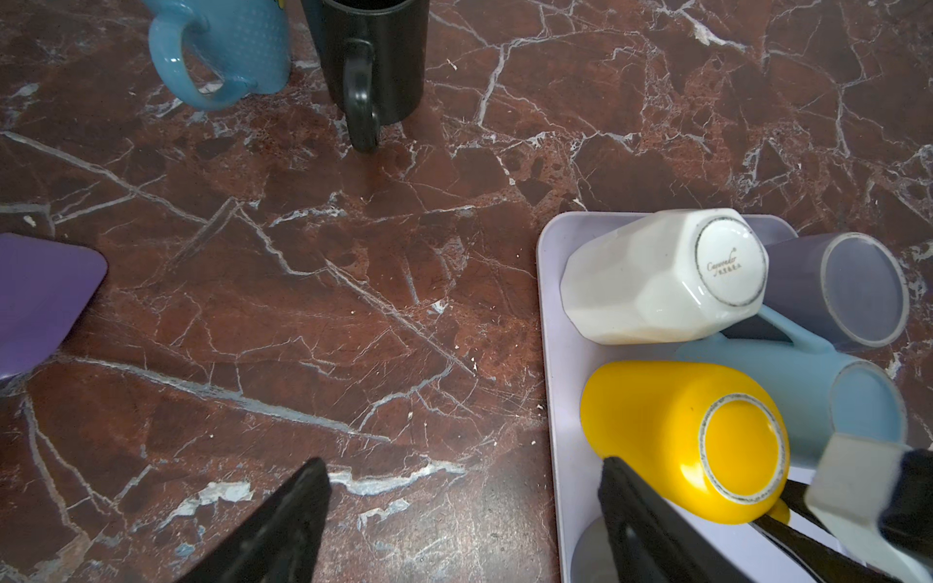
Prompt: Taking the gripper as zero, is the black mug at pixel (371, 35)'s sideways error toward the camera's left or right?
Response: left

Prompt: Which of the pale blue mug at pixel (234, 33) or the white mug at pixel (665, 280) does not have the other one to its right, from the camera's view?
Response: the white mug

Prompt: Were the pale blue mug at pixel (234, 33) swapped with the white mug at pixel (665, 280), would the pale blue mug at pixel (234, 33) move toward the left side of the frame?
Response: no

